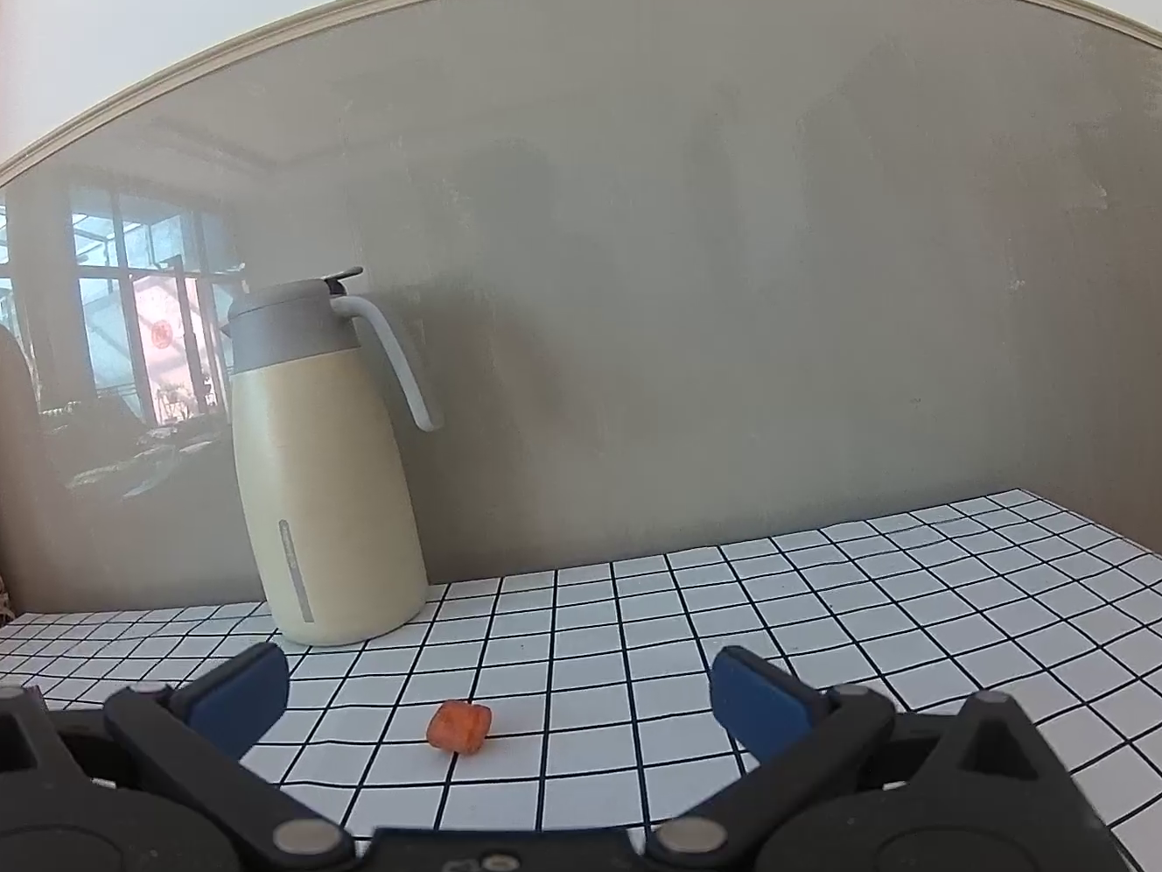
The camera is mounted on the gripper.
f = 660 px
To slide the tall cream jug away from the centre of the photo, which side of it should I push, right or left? Right.
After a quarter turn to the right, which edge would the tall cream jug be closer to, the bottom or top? Top.
